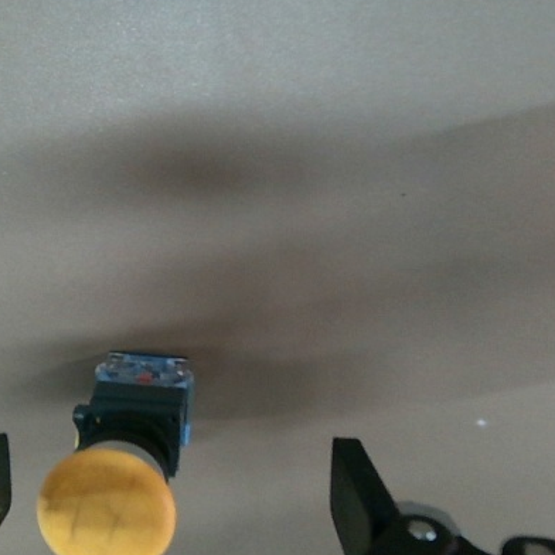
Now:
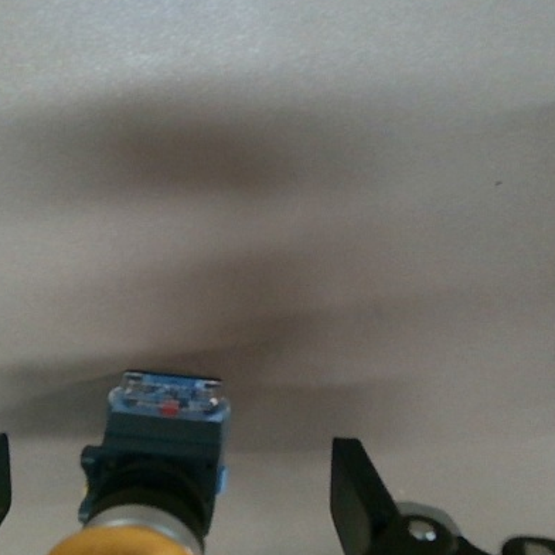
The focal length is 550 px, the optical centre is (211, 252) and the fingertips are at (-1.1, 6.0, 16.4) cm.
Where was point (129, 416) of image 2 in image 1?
[112, 384]
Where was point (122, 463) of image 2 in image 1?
[106, 418]
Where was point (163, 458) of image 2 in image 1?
[139, 413]
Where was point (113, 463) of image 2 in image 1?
[99, 419]
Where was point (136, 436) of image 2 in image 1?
[117, 398]
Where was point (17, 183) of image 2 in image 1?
[21, 200]
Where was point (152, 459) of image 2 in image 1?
[129, 414]
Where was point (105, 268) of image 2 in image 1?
[92, 267]
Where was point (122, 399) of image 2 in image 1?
[106, 372]
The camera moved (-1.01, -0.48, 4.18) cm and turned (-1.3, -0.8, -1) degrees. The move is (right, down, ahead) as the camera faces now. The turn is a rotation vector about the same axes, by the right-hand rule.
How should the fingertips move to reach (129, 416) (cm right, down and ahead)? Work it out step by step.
Match in image 1: (112, 384)
Lens distortion: small
Corrected for the turn = (112, 384) rotated by (1.3, 0.8, 1) degrees = (118, 369)
Parallax in y = 369 - 416 = -47 px
Pixels from centre = 369 - 252 = 117 px
Depth = (focal length · move down - pixels from centre · move ahead) / parallax = (550 · (-0.48) - 117 · 4.18) / (-47) = (-264 - 489.06) / (-47) = -753.06 / (-47) = 16.0 cm
Right of the camera = (x - centre x) · depth / focal length = (129 - 211) · 16.0 / 550 = -2.4 cm
Down from the camera = (y - centre y) · depth / focal length = (416 - 252) · 16.0 / 550 = 4.8 cm
Offset = (right, down, depth) - fingertips = (-2.4, 4.8, 16.0) - (-1.1, 6.0, 16.4) = (-1.3, -1.2, -0.4) cm
Between the fingers? maybe
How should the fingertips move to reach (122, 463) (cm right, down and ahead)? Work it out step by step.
Match in image 1: (106, 418)
Lens distortion: small
Corrected for the turn = (106, 418) rotated by (1.3, 0.8, 1) degrees = (112, 402)
Parallax in y = 402 - 463 = -61 px
Pixels from centre = 402 - 252 = 150 px
Depth = (focal length · move down - pixels from centre · move ahead) / parallax = (550 · (-0.48) - 150 · 4.18) / (-61) = (-264 - 627) / (-61) = -891 / (-61) = 14.6 cm
Right of the camera = (x - centre x) · depth / focal length = (122 - 211) · 14.6 / 550 = -2.4 cm
Down from the camera = (y - centre y) · depth / focal length = (463 - 252) · 14.6 / 550 = 5.6 cm
Offset = (right, down, depth) - fingertips = (-2.4, 5.6, 14.6) - (-1.1, 6.0, 16.4) = (-1.3, -0.4, -1.8) cm
Between the fingers? yes
